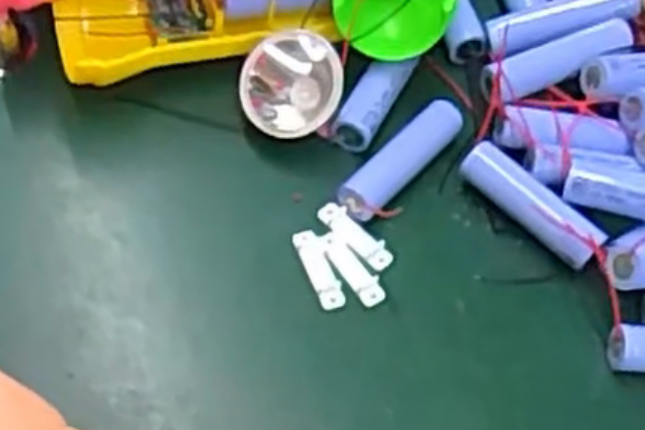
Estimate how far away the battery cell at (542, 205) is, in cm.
42.1
